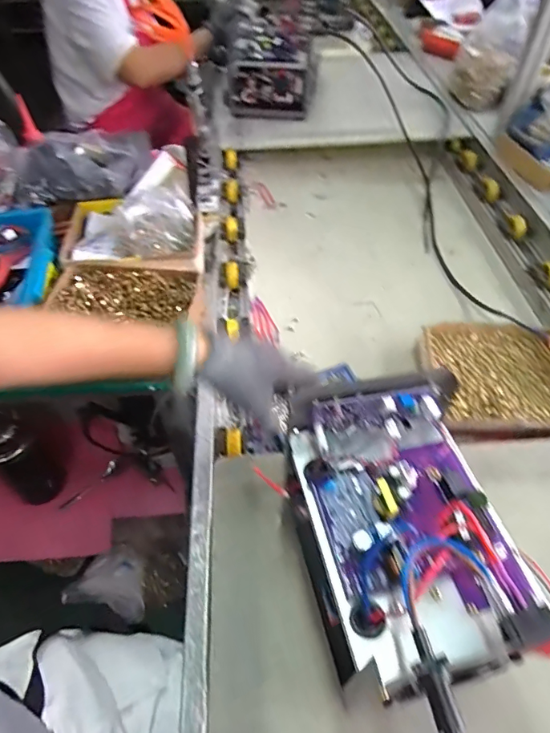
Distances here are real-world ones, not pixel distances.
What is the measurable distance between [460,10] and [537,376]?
1364 mm

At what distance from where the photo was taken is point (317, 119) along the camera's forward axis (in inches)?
45.44

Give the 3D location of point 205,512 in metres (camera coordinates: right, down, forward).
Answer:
(-0.078, 0.163, 0.524)

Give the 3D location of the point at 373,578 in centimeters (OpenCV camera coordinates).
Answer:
(7.3, 15.8, 35.5)

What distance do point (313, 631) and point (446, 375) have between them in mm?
271

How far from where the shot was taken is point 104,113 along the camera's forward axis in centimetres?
128.0

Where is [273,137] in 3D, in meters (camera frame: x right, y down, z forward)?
(-0.004, -0.570, 1.153)

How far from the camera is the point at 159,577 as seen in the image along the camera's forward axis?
116.6 cm

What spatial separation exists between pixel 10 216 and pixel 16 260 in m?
0.09

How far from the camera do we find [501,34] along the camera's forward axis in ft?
3.83

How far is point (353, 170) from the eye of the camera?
111.6 centimetres

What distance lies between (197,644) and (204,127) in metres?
0.94

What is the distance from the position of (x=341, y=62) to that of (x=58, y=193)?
992 mm

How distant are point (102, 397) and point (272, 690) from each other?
616 millimetres

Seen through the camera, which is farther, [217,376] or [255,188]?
[255,188]

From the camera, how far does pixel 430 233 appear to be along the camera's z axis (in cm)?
99.1

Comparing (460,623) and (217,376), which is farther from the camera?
(217,376)

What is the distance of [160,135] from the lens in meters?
1.31

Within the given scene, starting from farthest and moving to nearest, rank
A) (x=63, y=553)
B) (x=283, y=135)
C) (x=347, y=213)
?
(x=283, y=135) > (x=347, y=213) > (x=63, y=553)

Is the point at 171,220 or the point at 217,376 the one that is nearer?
the point at 217,376

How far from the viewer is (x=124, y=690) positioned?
487mm

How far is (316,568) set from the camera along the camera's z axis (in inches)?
17.57

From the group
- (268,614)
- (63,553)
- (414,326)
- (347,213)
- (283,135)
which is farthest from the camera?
(283,135)
